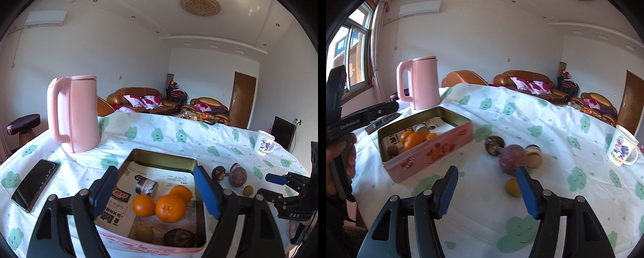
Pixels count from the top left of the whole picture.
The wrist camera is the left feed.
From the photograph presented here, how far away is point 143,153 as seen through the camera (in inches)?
11.04

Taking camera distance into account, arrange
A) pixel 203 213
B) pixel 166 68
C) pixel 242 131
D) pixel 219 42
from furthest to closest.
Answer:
pixel 166 68
pixel 219 42
pixel 242 131
pixel 203 213

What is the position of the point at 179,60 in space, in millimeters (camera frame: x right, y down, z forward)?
(956, -3027, 4150)

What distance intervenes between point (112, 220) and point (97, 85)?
2686 millimetres

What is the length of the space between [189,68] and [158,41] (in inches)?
63.00

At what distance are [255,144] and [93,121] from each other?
68.3 cm

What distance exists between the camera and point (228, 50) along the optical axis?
2862mm

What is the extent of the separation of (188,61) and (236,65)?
1913 millimetres

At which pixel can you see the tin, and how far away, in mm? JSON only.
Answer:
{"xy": [165, 157], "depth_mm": 273}

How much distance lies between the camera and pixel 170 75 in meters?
4.489

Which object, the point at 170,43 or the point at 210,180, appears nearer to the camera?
the point at 210,180

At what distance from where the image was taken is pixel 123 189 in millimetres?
207

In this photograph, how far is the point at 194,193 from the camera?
21.7 cm

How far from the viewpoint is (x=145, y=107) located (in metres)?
2.608

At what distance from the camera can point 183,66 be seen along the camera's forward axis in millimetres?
4139

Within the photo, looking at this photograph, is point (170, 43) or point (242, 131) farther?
point (170, 43)

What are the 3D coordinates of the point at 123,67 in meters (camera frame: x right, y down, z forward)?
(-0.803, -1.717, 2.647)

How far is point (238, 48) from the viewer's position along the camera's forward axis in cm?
240.1
